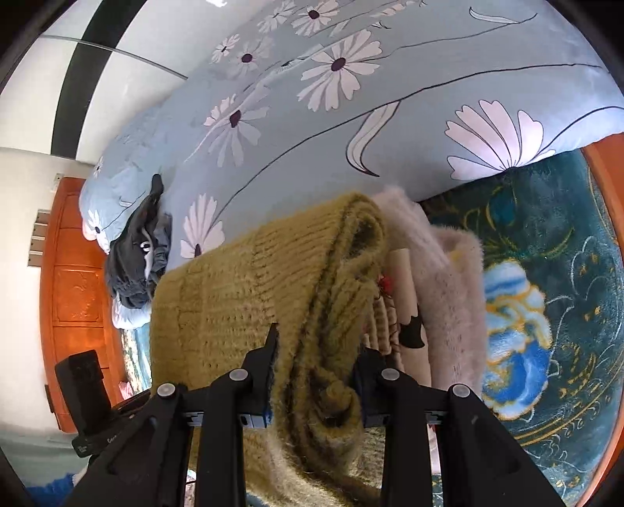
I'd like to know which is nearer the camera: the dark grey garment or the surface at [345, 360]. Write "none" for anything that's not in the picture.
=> The surface at [345, 360].
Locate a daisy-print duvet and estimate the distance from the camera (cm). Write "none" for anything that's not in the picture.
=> [390, 78], 19.4cm
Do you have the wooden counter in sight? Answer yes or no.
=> No.
